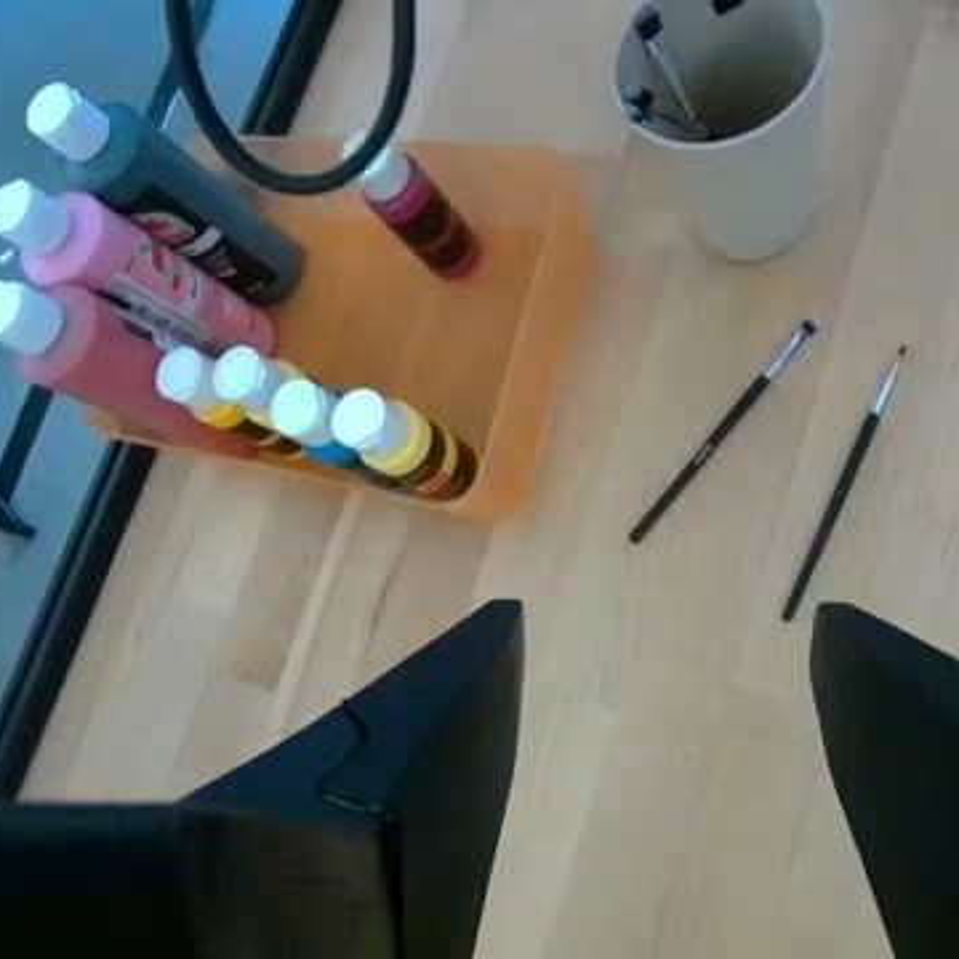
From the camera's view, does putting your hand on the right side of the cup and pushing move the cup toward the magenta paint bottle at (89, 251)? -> yes
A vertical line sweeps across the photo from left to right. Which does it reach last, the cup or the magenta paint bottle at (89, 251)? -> the cup
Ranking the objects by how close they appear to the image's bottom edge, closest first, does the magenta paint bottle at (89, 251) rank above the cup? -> yes
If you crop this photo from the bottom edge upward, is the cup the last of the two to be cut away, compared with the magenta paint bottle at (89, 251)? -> yes
